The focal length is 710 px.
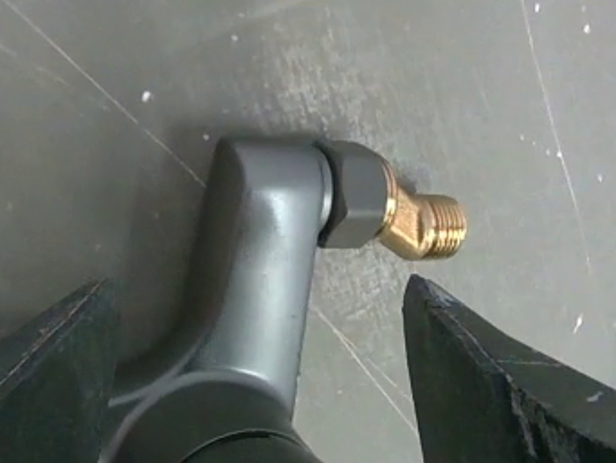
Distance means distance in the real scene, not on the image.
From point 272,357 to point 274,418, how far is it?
2.1 centimetres

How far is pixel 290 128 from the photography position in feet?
0.684

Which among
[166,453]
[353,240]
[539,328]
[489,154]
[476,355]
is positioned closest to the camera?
[476,355]

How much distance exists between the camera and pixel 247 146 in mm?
179

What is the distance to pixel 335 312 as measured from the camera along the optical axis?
0.229 metres

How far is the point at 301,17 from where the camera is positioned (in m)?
0.201

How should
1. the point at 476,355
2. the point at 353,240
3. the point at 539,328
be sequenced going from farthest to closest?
the point at 539,328, the point at 353,240, the point at 476,355

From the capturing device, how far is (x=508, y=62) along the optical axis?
0.229 metres

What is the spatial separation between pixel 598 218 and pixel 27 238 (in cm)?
19.4

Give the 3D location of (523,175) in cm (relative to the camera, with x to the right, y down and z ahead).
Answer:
(7.2, -1.9, 24.2)

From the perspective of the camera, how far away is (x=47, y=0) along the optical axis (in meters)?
0.176

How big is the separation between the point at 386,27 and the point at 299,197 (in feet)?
0.217

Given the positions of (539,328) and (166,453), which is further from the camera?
(539,328)

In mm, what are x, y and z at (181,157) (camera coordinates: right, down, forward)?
(-36, -21, 199)

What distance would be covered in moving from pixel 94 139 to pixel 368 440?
0.452 feet

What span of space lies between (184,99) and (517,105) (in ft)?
0.363

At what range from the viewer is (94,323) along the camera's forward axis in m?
0.130

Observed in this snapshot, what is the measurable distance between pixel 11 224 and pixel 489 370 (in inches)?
5.52

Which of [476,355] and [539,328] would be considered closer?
[476,355]

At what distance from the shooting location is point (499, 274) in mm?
249

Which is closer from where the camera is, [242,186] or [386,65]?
[242,186]

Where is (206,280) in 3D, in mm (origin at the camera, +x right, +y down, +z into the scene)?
(-27, 13, 186)

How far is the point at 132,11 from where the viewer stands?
184 millimetres
